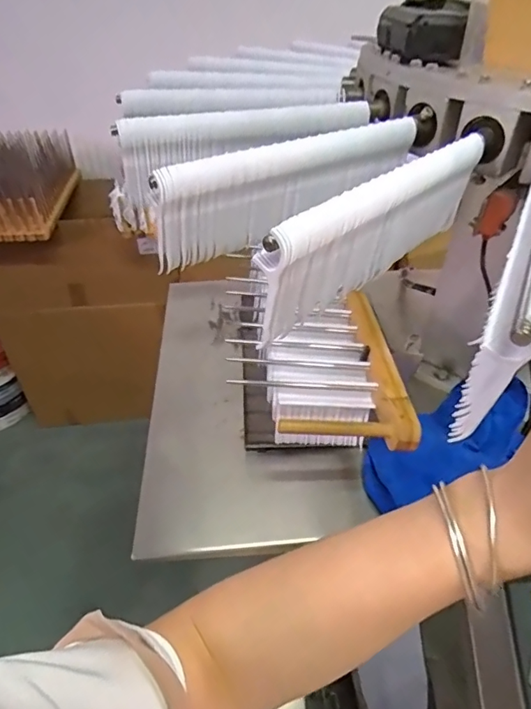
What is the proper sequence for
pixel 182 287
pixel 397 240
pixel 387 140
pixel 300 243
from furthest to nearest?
1. pixel 182 287
2. pixel 387 140
3. pixel 397 240
4. pixel 300 243

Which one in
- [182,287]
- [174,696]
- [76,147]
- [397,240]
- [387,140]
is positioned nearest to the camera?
[174,696]

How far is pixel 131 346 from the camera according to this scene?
167.8 centimetres

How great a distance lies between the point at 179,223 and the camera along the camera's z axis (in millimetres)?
307

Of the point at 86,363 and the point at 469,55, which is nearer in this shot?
the point at 469,55

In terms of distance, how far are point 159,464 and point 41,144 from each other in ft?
4.494

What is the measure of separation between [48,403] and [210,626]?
178.6 cm

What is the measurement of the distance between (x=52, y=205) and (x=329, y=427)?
1.239 metres

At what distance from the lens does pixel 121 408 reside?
1883 millimetres

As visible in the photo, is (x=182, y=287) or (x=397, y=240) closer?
(x=397, y=240)

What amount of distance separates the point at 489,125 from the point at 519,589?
0.391m

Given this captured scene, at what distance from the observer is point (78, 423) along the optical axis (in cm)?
188.3

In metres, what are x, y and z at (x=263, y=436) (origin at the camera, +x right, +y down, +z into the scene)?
(-0.002, 0.090, 0.520)

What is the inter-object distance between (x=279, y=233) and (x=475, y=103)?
0.230 m

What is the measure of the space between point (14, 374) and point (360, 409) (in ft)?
5.516

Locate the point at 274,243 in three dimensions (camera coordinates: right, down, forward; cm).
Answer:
(0.4, -5.0, 21.5)

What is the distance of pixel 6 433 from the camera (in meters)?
1.813

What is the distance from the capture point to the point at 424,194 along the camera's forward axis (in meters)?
0.298

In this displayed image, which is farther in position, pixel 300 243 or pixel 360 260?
pixel 360 260

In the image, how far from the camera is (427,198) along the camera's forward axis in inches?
12.17

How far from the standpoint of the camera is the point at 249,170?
1.007ft

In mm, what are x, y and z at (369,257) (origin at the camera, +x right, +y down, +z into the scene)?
(63, -59, 289)

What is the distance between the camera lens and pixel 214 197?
0.305 meters
